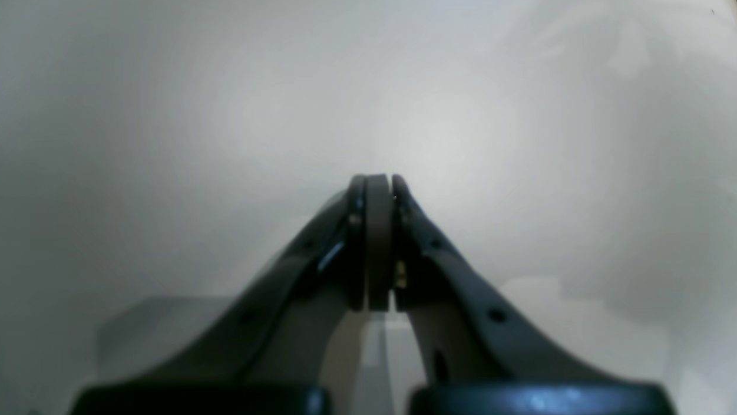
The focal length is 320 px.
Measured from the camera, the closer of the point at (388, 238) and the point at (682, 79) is the point at (388, 238).
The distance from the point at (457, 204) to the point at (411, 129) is 0.036 m.
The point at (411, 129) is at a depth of 0.132 m.
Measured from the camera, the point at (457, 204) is 0.129 m away.
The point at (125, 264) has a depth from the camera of 0.124 m.
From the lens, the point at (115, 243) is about 0.124 m away.
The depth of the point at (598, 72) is 0.137 m.
